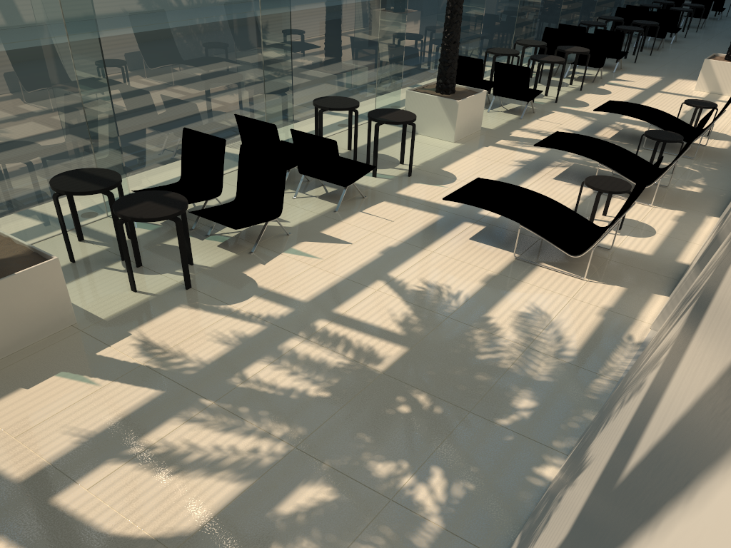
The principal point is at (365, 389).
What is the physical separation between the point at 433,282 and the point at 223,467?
3229mm

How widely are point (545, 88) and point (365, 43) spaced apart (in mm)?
5427

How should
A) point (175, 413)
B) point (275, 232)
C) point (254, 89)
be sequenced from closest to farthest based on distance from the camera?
point (175, 413) → point (275, 232) → point (254, 89)

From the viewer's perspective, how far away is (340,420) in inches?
186

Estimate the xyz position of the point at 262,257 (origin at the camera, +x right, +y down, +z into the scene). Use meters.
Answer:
(-1.12, -1.44, 6.78)

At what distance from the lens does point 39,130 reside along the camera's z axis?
638 cm

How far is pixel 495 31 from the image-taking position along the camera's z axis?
13631mm

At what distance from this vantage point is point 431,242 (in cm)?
724

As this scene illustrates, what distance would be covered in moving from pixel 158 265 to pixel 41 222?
1.48 meters

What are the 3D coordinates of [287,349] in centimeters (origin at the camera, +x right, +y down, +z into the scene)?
(-68, -35, 542)

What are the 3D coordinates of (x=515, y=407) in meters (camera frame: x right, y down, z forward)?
(1.19, 0.14, 4.94)

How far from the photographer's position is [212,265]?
6586 mm

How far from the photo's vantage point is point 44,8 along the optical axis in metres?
5.97

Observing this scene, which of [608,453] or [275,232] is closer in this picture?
[608,453]

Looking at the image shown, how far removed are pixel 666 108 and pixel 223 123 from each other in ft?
30.9

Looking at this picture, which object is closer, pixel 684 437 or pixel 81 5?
pixel 684 437

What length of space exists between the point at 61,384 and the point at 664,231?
7067mm

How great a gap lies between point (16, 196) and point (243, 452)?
165 inches

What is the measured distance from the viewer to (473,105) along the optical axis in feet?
34.0

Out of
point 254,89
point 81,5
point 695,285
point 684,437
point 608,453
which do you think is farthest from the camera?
point 254,89

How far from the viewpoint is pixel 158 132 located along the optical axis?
7557 millimetres

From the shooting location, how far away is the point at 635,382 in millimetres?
2725

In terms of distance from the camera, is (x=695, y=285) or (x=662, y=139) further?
(x=662, y=139)
